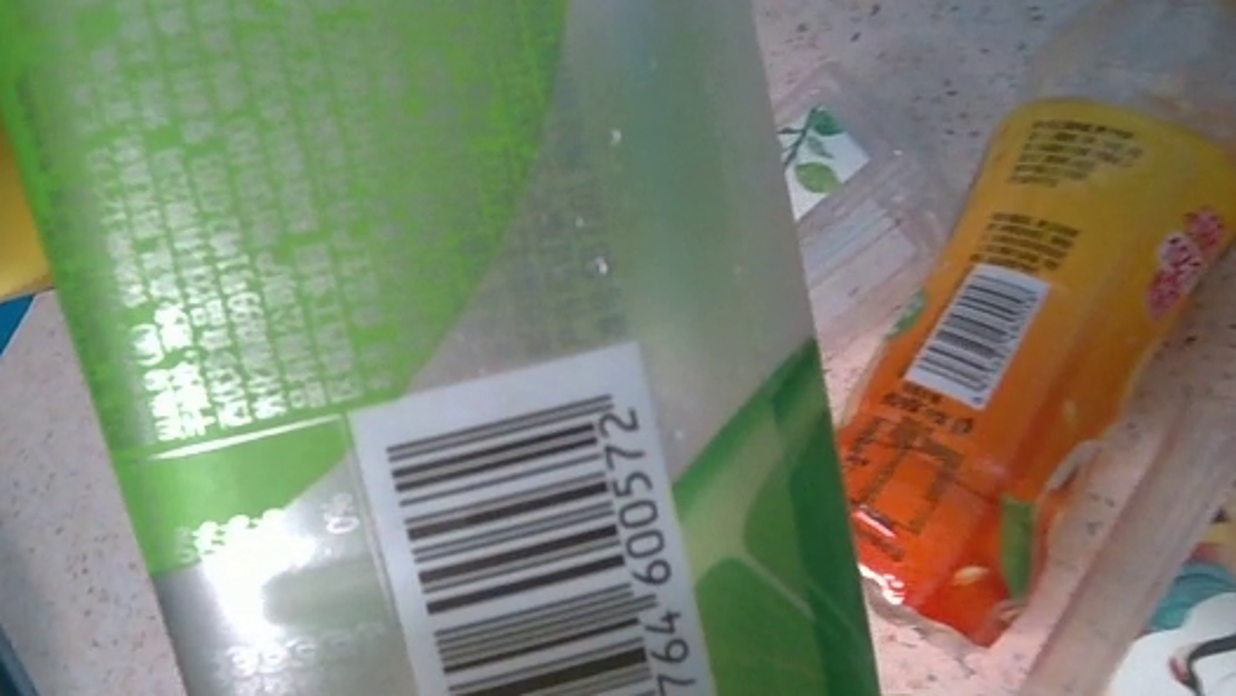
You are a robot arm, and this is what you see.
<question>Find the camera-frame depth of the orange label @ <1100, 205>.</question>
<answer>20.3 centimetres</answer>
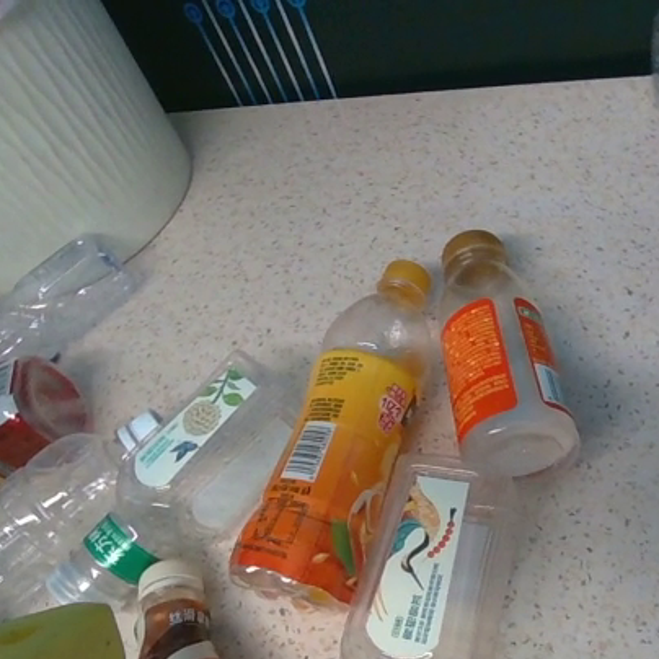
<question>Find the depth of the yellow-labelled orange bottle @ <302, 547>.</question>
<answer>28.3 centimetres</answer>
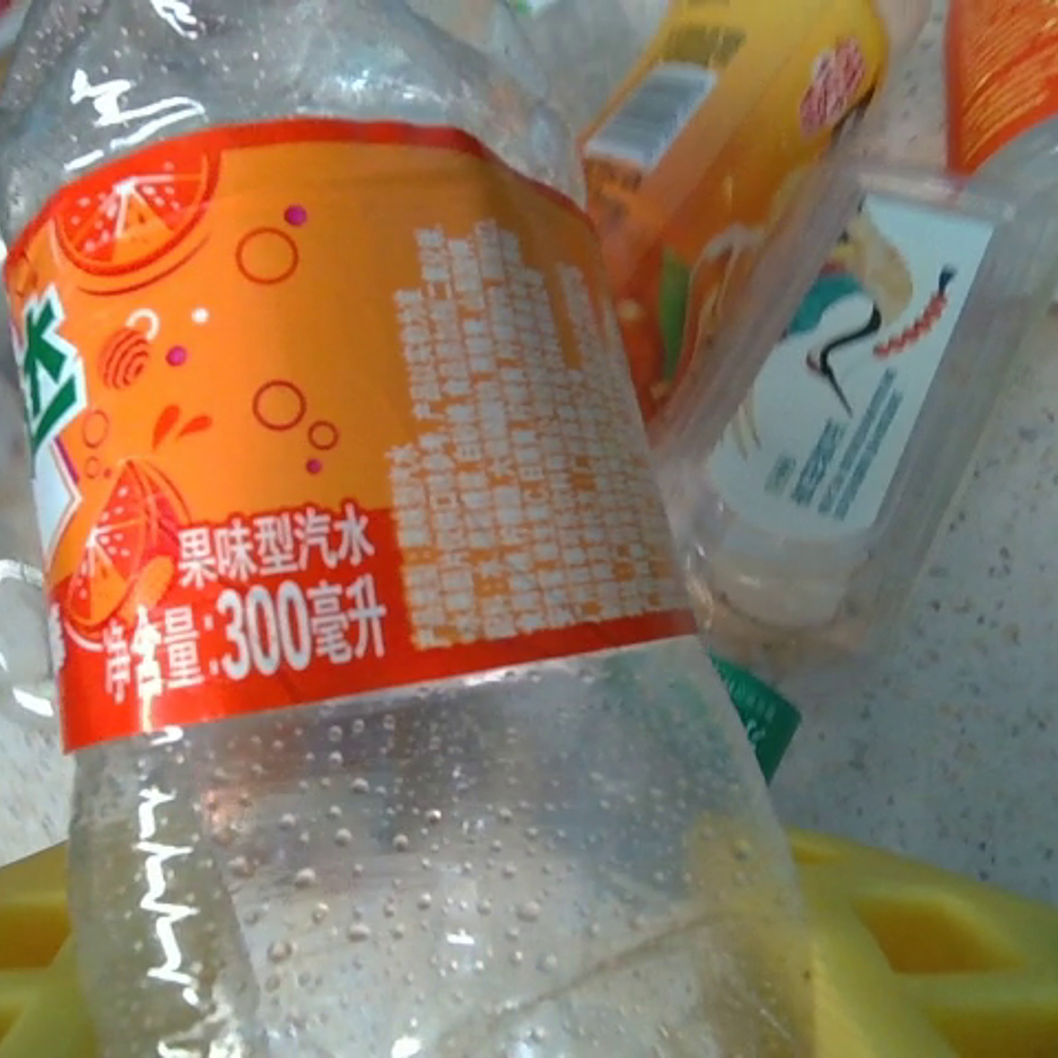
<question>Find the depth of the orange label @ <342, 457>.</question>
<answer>6.1 centimetres</answer>
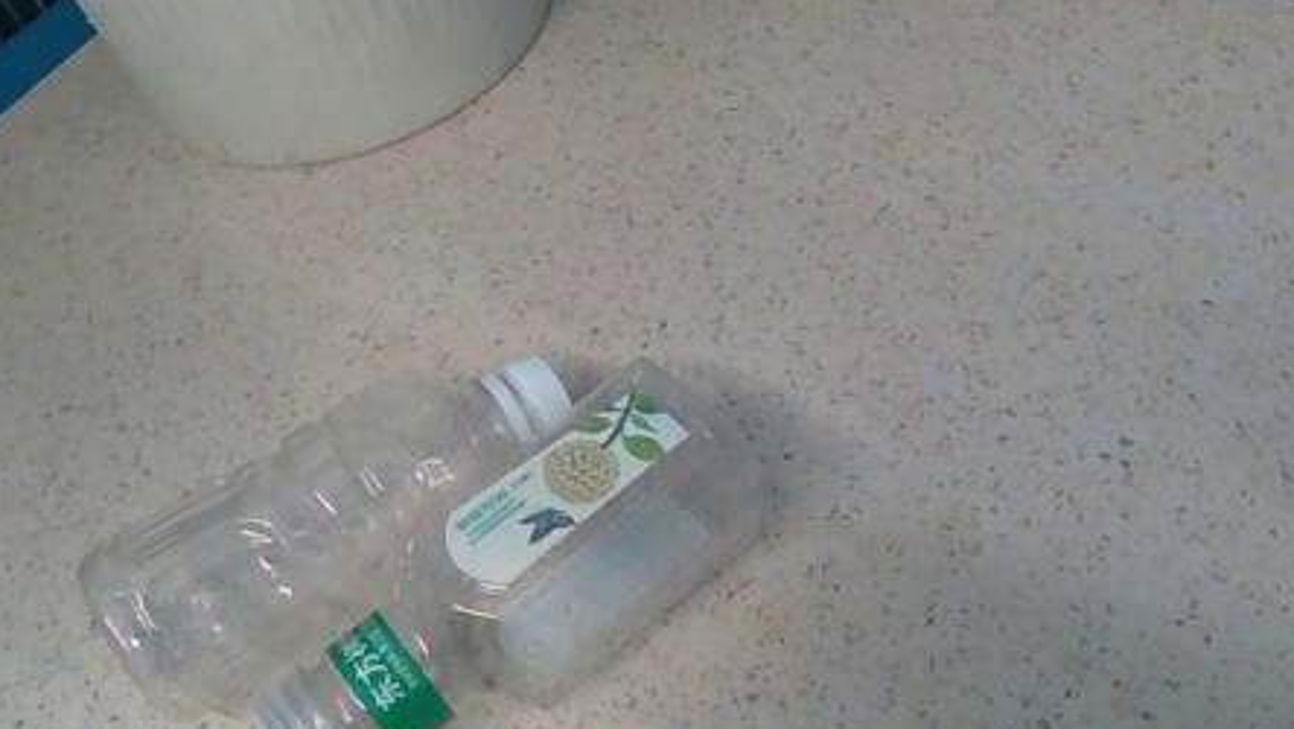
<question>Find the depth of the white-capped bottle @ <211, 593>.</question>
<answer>33.5 centimetres</answer>
